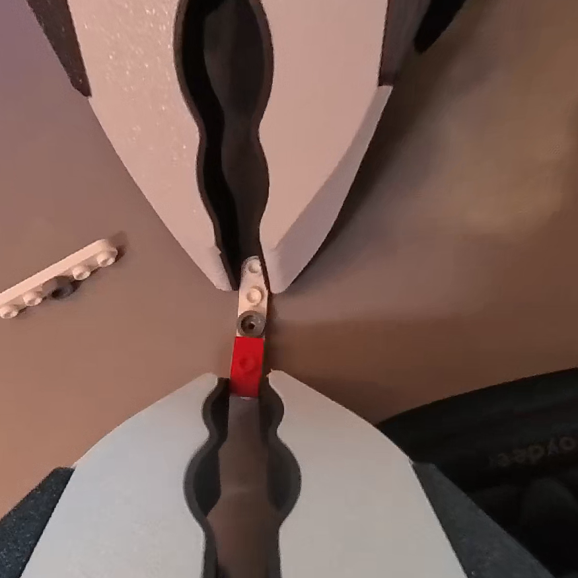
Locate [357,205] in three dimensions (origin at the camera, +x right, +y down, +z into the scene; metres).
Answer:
(0.018, -0.021, 0.162)

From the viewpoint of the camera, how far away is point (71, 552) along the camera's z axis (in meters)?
0.07

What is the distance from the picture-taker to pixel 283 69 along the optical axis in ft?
0.38

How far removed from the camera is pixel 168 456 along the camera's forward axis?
0.09 m

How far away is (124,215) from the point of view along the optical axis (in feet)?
0.53

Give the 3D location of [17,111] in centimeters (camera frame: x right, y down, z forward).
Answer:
(-8.4, -5.1, 17.2)

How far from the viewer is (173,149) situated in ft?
0.42

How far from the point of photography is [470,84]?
0.563 feet

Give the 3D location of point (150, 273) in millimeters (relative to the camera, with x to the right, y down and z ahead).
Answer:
(-41, -3, 157)

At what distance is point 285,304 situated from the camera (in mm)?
154

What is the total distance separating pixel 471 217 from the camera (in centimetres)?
16.1

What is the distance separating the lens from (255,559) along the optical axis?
0.13m
